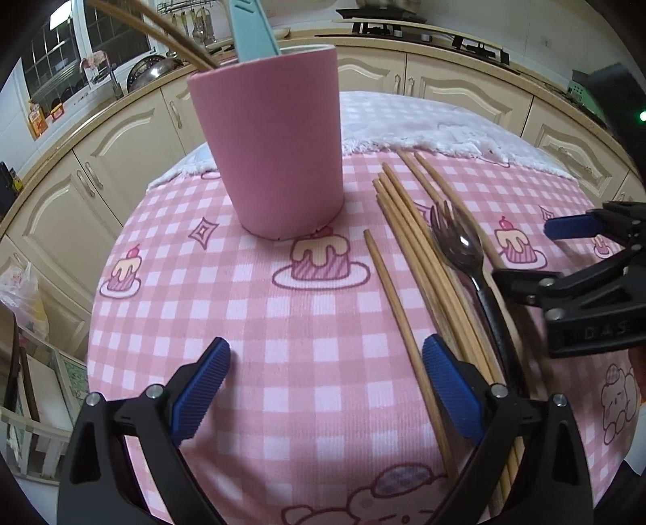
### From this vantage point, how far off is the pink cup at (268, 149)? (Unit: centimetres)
10.7cm

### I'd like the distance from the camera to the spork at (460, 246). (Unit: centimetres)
13.4cm

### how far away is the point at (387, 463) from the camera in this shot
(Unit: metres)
0.084m

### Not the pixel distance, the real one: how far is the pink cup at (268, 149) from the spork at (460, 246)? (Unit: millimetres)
121mm

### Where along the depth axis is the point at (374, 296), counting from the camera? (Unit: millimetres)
133mm

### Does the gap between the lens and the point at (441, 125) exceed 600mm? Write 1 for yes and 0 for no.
0

